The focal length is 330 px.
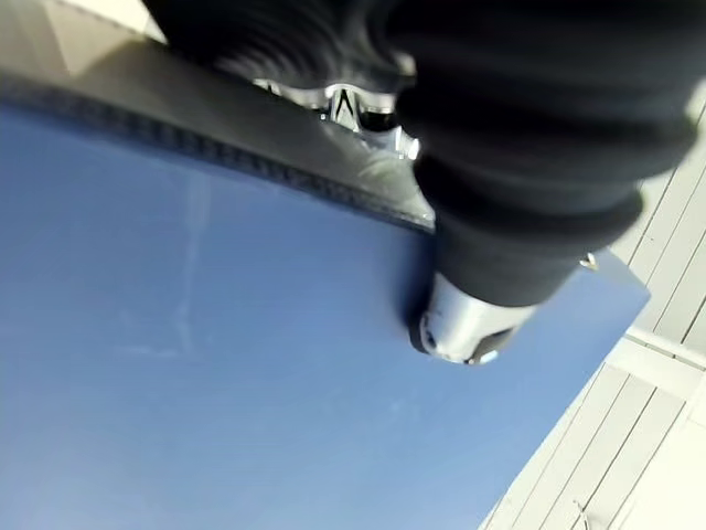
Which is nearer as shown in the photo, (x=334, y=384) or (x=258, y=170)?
(x=258, y=170)

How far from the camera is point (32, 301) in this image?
0.206ft

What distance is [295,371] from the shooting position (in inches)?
3.55

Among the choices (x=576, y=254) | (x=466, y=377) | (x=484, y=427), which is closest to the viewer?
(x=576, y=254)

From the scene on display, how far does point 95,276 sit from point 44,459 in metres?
0.052

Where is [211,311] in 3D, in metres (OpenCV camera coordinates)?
(-0.034, 0.009, 0.075)

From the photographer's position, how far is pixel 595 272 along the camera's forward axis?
0.124 m

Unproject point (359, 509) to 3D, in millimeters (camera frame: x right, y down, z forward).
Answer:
(-1, 98, 138)

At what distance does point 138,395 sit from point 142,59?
0.078 meters

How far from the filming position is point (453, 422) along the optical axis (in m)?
0.131

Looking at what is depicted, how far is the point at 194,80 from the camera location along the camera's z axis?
8.2 centimetres

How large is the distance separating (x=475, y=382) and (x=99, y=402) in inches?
4.42

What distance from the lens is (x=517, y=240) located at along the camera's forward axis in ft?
0.192

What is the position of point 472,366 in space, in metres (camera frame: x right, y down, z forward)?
(0.038, 0.032, 0.116)

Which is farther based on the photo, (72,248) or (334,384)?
(334,384)

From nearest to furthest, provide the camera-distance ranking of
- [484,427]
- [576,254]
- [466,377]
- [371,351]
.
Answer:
[576,254]
[371,351]
[466,377]
[484,427]

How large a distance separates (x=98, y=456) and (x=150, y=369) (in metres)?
0.031

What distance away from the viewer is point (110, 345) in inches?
2.80

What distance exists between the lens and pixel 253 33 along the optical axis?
7.0 cm

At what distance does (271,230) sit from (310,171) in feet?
0.051

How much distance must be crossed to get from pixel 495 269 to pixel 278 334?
0.173ft

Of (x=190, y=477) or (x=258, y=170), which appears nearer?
(x=258, y=170)

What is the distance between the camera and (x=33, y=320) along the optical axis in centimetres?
6.4
